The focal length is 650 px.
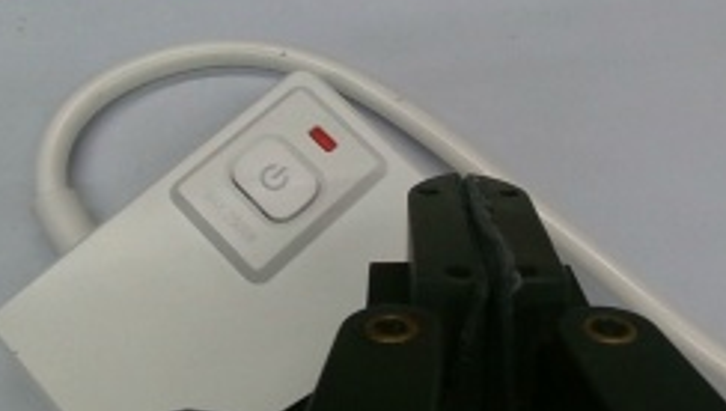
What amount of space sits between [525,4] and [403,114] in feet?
0.18

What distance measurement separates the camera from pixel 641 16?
0.19 m

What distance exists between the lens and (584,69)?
179 mm

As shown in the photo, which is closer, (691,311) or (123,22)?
(691,311)

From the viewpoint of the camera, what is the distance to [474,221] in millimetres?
95

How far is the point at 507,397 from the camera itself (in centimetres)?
7.8

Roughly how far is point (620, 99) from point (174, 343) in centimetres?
13.1

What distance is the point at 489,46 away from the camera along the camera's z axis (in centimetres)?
18.2

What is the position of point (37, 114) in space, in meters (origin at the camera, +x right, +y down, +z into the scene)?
(-0.083, -0.023, 0.175)

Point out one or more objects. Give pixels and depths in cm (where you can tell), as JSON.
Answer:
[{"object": "white cord", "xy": [177, 64]}, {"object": "square power button", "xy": [269, 183], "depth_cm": 13.8}, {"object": "small red indicator light", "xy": [328, 138], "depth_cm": 14.2}]

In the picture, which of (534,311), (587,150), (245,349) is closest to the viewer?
(534,311)

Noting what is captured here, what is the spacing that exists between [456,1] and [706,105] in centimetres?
7.7

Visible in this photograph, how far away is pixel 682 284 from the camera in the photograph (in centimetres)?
15.7

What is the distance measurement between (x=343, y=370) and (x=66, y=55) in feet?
0.49

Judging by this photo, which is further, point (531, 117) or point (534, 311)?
point (531, 117)

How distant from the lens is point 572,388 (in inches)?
2.64

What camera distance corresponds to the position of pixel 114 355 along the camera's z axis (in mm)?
128

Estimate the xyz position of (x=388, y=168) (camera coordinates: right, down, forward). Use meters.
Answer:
(0.006, -0.008, 0.142)
